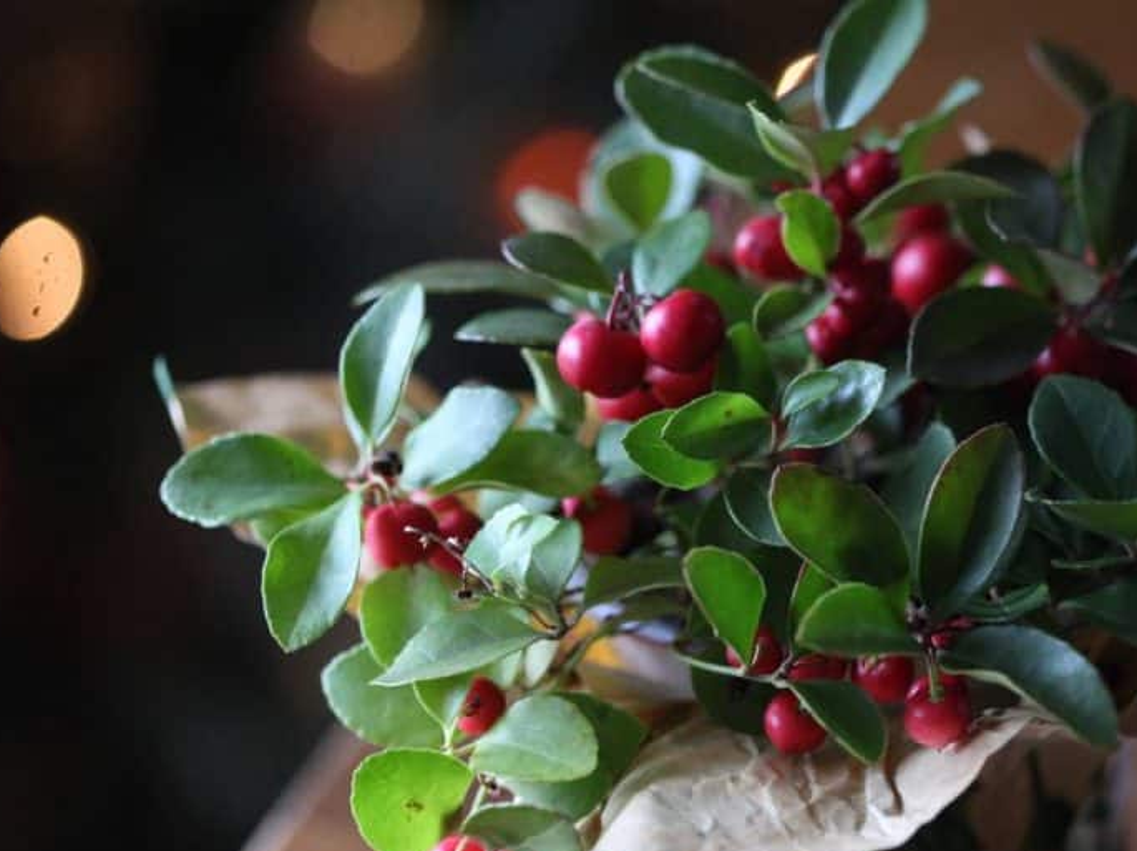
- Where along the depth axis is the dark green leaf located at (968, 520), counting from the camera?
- The distance between the lens and the dark green leaf located at (968, 520) is 50.3 cm.
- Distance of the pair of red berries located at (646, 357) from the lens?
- Seen from the camera, the pair of red berries located at (646, 357) lies at a depth of 51.7 cm.
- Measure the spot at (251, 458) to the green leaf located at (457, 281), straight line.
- A string stretched from the spot at (251, 458) to the green leaf located at (457, 281) would measure 6.2 cm.
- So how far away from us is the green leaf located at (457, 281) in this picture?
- From the lens, the green leaf located at (457, 281) is about 56.2 cm away.
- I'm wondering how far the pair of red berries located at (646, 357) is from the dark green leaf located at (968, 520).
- A straight line from the dark green leaf located at (968, 520) to the pair of red berries located at (646, 357) would be 7.2 cm long.
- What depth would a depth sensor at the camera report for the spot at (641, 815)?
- The distance between the lens and the spot at (641, 815) is 53.4 cm.
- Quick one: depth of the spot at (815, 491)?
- The spot at (815, 491) lies at roughly 49.4 cm from the camera.
